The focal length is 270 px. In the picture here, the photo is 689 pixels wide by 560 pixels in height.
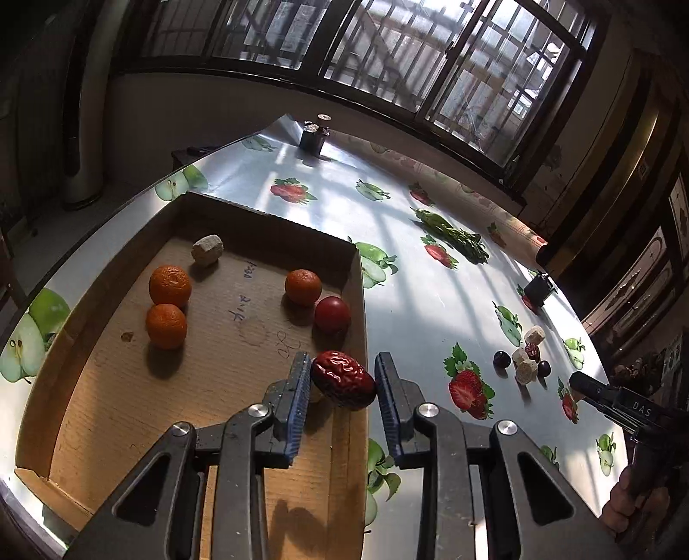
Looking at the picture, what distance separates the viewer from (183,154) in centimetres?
91.6

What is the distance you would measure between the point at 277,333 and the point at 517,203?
157.4 cm

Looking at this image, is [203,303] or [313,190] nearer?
[203,303]

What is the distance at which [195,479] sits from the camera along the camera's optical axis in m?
0.06

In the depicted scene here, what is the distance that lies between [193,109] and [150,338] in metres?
1.48

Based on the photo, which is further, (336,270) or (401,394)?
(336,270)

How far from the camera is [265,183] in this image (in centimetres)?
38.4

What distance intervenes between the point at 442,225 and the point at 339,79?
1.14 metres

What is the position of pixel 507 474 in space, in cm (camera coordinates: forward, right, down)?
(4.7, 4.3, 4.9)

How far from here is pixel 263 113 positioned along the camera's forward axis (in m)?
1.05

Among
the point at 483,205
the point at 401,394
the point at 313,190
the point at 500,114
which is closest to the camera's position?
the point at 401,394

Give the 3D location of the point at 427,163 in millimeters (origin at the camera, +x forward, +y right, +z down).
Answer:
(1183, 425, -638)

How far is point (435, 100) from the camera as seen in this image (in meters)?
1.04

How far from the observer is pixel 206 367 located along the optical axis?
0.16 meters

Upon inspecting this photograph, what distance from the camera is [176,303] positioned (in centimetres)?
16.9

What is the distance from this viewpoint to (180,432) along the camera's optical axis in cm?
6.2

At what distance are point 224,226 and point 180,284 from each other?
108 mm
